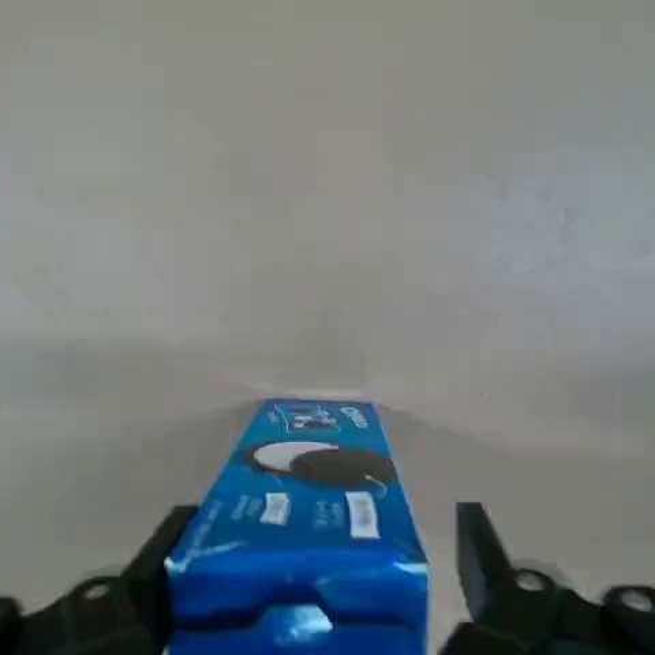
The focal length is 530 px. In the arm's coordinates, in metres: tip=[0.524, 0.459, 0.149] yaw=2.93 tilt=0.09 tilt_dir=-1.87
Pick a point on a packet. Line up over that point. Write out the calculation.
Packet: pixel (307, 532)
Going straight down, the gripper lands at: (333, 514)
Offset right in the image ≈ -0.006 m
Offset up in the image ≈ 0.003 m
Image right, in the arm's axes = (cos(yaw), sin(yaw)) = (cos(2.93), sin(2.93)) = (-0.978, 0.210)
Image up, in the arm's axes = (-sin(yaw), cos(yaw)) = (-0.210, -0.978)
Move = offset right × image right + offset up × image up = -0.006 × (-0.978, 0.210) + 0.003 × (-0.210, -0.978) = (0.005, -0.004) m
Goal = tip + move = (0.524, 0.459) + (0.005, -0.004) = (0.529, 0.455) m
Length of the move = √(0.005² + (-0.004)²) = 0.006 m
Already lined up (within 0.02 m)? 0.006 < 0.02, so yes
